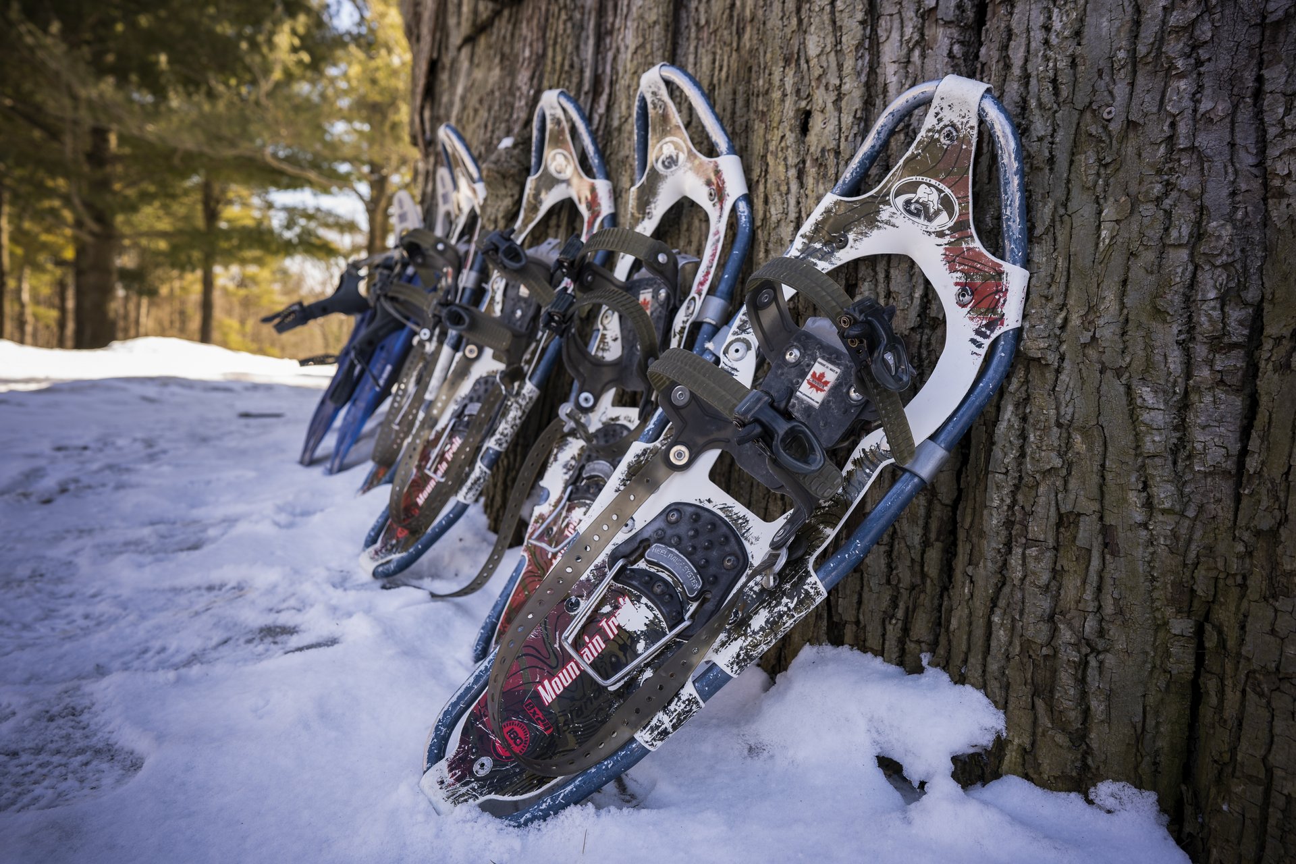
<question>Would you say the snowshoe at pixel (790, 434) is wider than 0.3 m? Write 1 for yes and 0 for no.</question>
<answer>0</answer>
